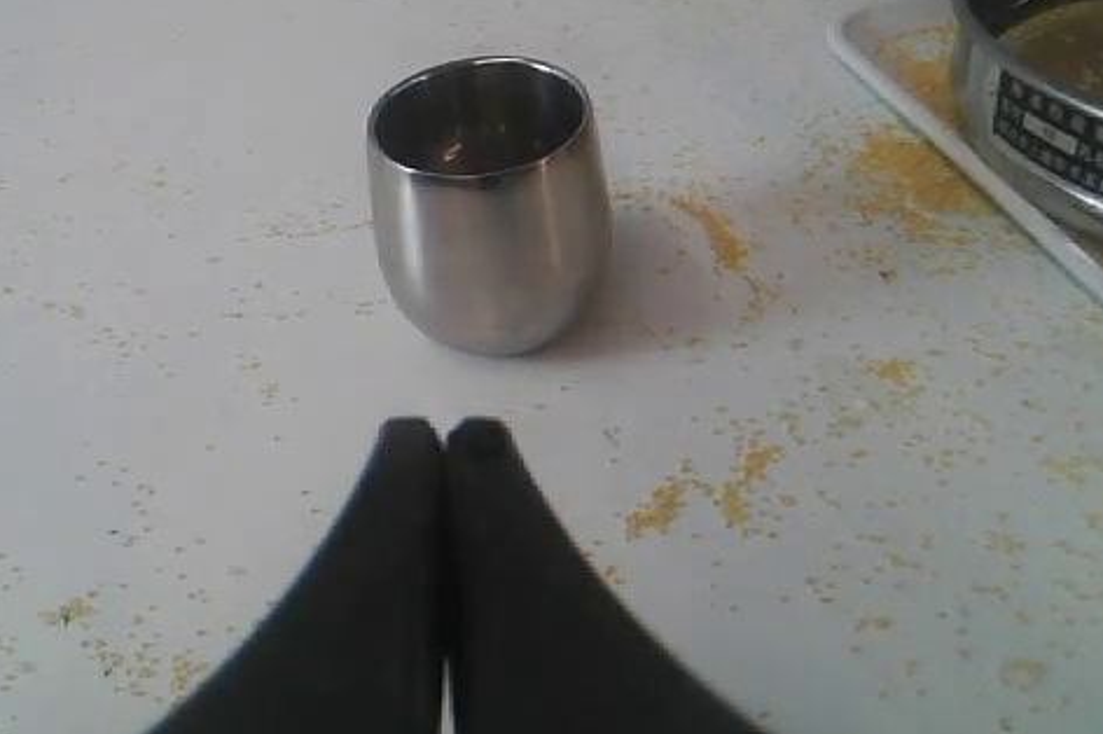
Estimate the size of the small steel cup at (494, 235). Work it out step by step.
True size ≈ 9.2 cm
Edges: (465, 59), (514, 354)
Apparent size = √((514 - 465)² + (354 - 59)²) = 299 px
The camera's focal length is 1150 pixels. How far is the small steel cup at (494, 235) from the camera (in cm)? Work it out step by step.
Distance = focal length × true size / apparent size = 1150 × 9.2 / 299 = 35.4 cm
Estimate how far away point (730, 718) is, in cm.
6.9
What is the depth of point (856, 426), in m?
0.314
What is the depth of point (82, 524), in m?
0.322
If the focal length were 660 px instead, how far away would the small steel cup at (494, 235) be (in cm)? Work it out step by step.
Distance = focal length × true size / apparent size = 660 × 9.2 / 299 = 20.3 cm
